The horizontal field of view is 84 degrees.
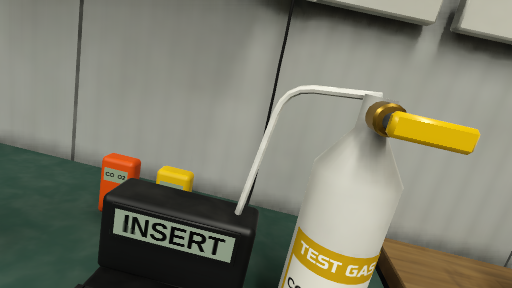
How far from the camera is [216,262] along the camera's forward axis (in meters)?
0.310

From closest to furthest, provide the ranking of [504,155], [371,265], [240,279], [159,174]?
[371,265] → [240,279] → [159,174] → [504,155]

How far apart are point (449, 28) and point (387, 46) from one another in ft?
0.403

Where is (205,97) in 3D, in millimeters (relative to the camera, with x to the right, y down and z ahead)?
(-117, -107, 663)

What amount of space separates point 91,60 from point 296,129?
0.502 m

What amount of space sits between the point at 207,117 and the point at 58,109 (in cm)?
37.5

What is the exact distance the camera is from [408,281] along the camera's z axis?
52.8 cm

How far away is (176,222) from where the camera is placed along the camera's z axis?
0.983 ft

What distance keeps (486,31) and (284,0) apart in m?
0.385

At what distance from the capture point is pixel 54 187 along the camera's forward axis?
572 millimetres

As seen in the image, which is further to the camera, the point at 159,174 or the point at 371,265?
the point at 159,174

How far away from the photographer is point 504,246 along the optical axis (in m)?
0.679

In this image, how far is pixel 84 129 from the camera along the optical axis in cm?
71.2

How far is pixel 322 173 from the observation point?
0.244 m

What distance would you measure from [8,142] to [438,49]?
1043mm

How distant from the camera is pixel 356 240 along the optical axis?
0.235 m

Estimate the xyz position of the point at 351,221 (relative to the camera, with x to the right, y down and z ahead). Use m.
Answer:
(0.077, 0.062, 0.232)

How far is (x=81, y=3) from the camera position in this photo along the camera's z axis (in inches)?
25.31

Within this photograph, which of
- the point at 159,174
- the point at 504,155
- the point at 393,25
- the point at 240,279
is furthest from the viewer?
the point at 504,155

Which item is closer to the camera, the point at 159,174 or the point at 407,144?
the point at 159,174

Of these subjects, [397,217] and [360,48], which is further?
[397,217]

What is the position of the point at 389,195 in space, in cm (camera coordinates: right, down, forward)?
(10.6, 4.1, 22.8)

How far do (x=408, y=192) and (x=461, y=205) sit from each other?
12.6cm
